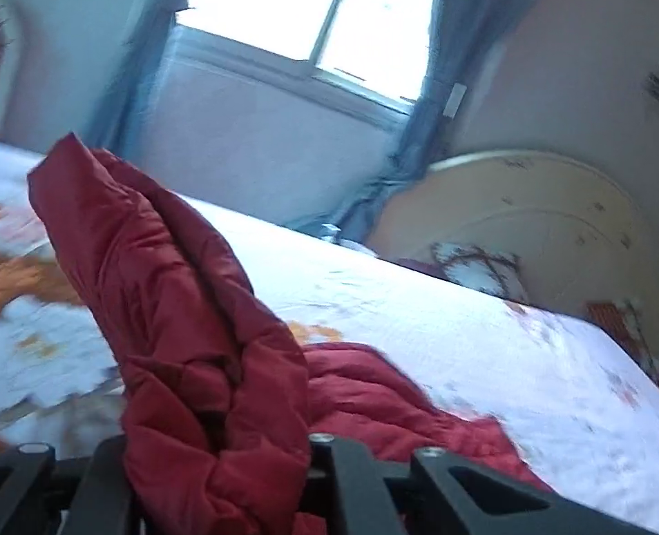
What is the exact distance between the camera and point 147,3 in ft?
3.762

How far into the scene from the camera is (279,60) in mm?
1449

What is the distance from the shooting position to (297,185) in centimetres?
160.0

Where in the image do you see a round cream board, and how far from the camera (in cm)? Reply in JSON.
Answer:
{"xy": [525, 232], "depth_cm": 176.9}

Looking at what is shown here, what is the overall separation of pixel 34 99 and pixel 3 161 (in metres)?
0.845

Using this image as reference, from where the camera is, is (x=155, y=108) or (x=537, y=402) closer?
(x=537, y=402)

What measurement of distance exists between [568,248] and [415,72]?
873mm

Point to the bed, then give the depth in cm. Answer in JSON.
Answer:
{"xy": [490, 360], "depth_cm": 69.4}

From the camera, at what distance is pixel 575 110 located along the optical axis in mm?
1640

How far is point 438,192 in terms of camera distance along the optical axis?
163.0 cm

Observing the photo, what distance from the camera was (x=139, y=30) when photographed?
1159 mm

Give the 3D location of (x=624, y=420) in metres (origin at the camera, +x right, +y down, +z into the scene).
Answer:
(0.496, 0.236, 0.722)

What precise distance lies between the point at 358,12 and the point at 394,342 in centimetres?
121.1

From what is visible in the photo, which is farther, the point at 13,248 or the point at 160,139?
the point at 160,139

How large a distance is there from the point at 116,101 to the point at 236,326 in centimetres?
129.3

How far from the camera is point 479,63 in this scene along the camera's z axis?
1459 mm

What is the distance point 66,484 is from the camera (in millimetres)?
79

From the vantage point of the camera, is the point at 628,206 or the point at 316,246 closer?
the point at 316,246

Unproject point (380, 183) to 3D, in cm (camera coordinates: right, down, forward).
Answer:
(16.0, -25.9, 158.4)
